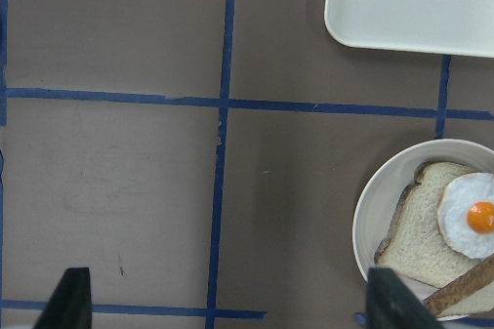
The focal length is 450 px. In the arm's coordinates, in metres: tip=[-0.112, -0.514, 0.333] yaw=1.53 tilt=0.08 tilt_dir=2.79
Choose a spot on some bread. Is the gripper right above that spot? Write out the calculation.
Bread: pixel (414, 249)
Going straight down, the gripper lands at: (196, 159)
Error right in the image ≈ 0.231 m
Error up in the image ≈ -0.100 m
Image right, in the arm's axes = (cos(yaw), sin(yaw)) = (cos(1.53), sin(1.53)) = (0.041, 0.999)
Image up, in the arm's axes = (-sin(yaw), cos(yaw)) = (-0.999, 0.041)
Move = error right × image right + error up × image up = 0.231 × (0.041, 0.999) + (-0.100) × (-0.999, 0.041) = (0.109, 0.227) m
Target = tip + move = (-0.112, -0.514) + (0.109, 0.227) = (-0.003, -0.287) m
Distance to move = √(0.109² + 0.227²) = 0.252 m
Lined up (within 0.02 m)? 0.252 ≥ 0.02, so no
